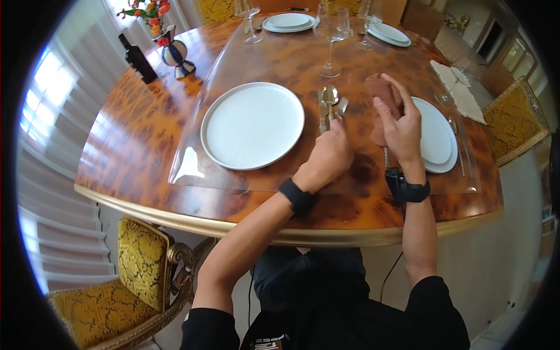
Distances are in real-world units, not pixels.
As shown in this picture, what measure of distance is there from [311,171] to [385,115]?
0.148m

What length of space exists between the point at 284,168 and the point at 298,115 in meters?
0.116

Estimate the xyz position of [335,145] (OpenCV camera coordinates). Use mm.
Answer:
(74, -47, 283)

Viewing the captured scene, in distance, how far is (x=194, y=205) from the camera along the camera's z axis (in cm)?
35.1

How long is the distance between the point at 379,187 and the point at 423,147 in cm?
15.3

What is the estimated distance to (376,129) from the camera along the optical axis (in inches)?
10.75

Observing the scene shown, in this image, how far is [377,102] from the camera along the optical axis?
24.7 cm

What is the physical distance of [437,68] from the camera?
48.5 cm

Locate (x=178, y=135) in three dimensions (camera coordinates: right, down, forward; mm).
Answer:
(-308, -108, 416)

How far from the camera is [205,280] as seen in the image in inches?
8.70

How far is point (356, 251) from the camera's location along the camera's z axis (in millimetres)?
524

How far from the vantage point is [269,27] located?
1.832 feet

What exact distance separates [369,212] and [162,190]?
1.572 ft

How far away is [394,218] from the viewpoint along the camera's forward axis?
0.319m

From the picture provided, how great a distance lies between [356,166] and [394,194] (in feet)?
0.323

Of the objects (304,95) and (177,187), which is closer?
(177,187)

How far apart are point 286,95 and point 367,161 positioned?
23.4 centimetres

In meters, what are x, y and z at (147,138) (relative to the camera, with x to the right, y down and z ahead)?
(-0.451, -0.113, 0.425)

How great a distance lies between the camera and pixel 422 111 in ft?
1.184
